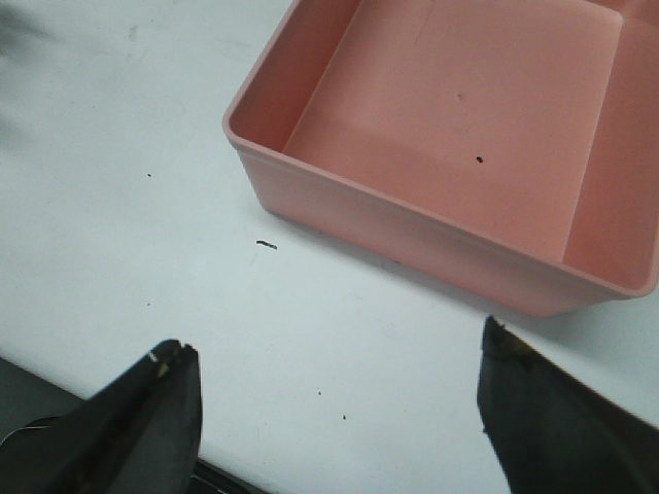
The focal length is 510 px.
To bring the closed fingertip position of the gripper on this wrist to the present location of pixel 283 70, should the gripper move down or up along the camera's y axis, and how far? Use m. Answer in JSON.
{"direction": "up", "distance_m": 0.138}

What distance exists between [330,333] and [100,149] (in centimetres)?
22.0

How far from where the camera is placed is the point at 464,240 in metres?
0.272

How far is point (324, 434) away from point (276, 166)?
0.168 metres

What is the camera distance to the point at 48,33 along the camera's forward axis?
420 millimetres

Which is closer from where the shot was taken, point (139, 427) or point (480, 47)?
point (139, 427)

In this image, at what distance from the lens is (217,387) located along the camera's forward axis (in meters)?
0.323

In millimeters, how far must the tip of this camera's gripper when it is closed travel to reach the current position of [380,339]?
228

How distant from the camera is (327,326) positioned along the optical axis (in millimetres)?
341

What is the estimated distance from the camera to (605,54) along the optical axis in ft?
1.424

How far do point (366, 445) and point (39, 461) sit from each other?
0.272 meters

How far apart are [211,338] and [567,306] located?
0.221 meters

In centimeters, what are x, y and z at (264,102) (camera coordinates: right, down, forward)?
(-3.9, -8.3, 31.7)

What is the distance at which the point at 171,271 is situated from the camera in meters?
0.351

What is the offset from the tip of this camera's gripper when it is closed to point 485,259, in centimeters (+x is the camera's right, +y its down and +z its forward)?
(8.6, -1.8, 16.8)

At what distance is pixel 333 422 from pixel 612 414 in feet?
0.851

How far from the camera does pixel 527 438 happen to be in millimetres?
91

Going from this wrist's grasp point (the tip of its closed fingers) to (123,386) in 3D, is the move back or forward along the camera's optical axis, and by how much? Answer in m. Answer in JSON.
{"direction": "back", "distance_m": 0.026}

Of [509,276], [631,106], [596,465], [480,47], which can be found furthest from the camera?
[480,47]

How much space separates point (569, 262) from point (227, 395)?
24.6 centimetres

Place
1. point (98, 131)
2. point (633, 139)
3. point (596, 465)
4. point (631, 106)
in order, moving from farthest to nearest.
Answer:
point (98, 131), point (631, 106), point (633, 139), point (596, 465)

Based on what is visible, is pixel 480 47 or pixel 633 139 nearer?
pixel 633 139

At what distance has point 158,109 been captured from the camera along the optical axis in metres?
0.398

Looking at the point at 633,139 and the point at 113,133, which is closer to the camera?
the point at 633,139

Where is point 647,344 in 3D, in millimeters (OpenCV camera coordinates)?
(217, 74, 346)

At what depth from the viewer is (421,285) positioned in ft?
1.162

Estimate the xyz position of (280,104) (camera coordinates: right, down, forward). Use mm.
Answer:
(-31, -89, 347)
